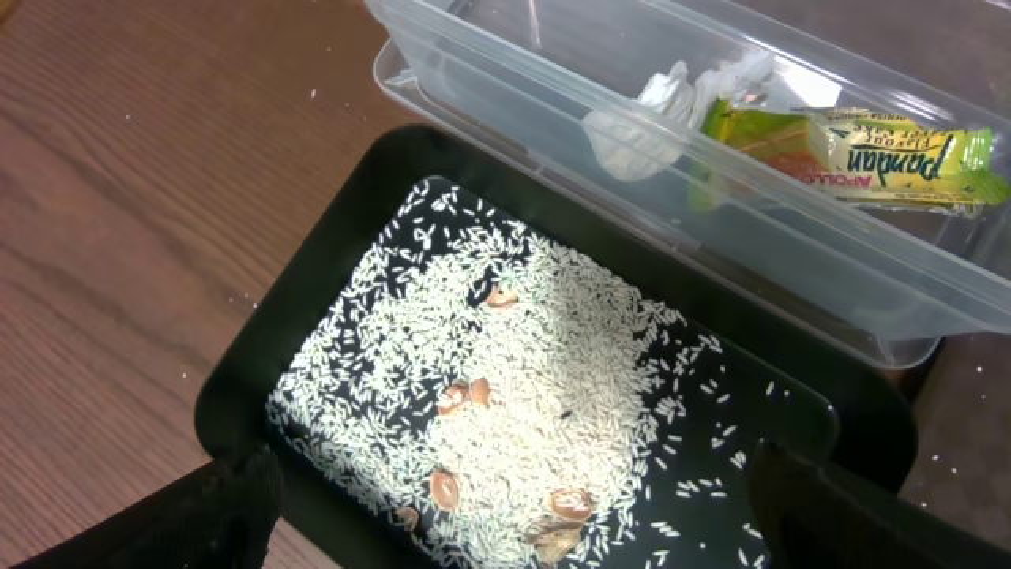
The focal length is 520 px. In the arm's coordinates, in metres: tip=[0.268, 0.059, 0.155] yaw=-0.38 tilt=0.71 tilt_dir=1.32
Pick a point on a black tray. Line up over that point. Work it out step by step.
Black tray: pixel (416, 152)
Spot straight below the gripper: (543, 435)
Offset right in the image ≈ -0.065 m
Offset up in the image ≈ 0.145 m
Image right, in the arm's axes = (cos(yaw), sin(yaw)) = (cos(-0.38), sin(-0.38)) = (0.929, -0.371)
Image up, in the arm's axes = (-sin(yaw), cos(yaw)) = (0.371, 0.929)
Move = offset right * image right + offset up * image up = -0.065 * (0.929, -0.371) + 0.145 * (0.371, 0.929) = (-0.007, 0.159) m
Goal = tip + move = (0.268, 0.059) + (-0.007, 0.159) = (0.261, 0.218) m
Length of the move = sqrt((-0.007)^2 + 0.159^2) = 0.159 m
Already lined up (within 0.02 m)? 0.159 >= 0.02, so no
